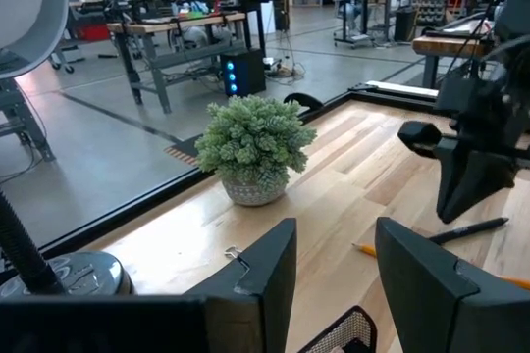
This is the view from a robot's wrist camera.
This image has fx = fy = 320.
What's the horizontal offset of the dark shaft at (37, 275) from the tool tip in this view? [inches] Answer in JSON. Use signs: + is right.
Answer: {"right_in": -10.8}
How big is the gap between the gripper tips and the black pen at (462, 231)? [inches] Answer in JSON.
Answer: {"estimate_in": 12.8}
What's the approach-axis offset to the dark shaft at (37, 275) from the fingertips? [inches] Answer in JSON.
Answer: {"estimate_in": 6.0}
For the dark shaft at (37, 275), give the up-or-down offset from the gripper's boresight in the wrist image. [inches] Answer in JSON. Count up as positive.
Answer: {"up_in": -5.2}
